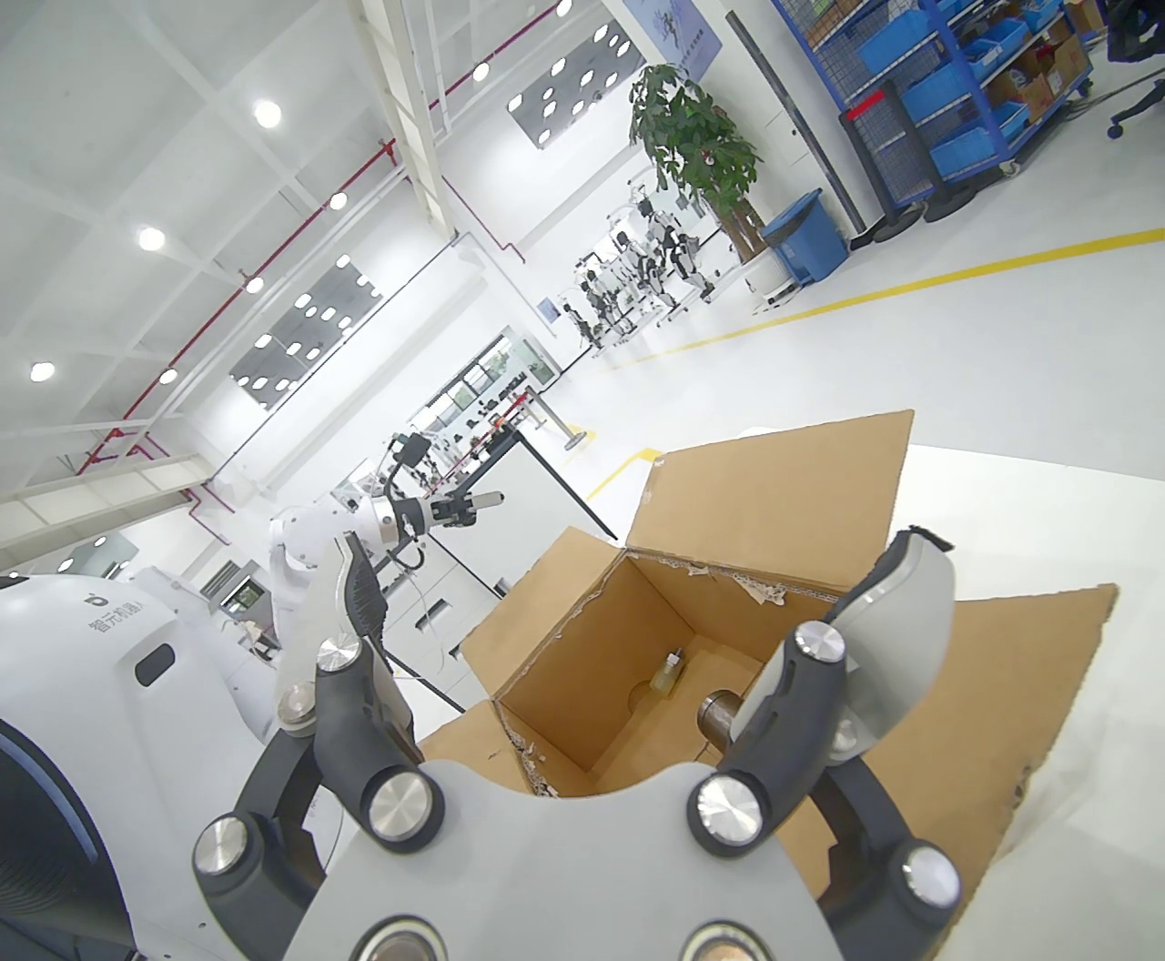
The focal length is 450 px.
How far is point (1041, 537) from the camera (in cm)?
37.2
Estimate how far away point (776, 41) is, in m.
2.315
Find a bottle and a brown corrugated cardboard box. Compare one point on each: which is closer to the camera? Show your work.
Bottle: pixel (669, 672), depth ≈ 52.7 cm
Brown corrugated cardboard box: pixel (746, 539), depth ≈ 35.9 cm
Depths: 35.9 < 52.7
Closer to the camera: brown corrugated cardboard box
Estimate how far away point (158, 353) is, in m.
4.899
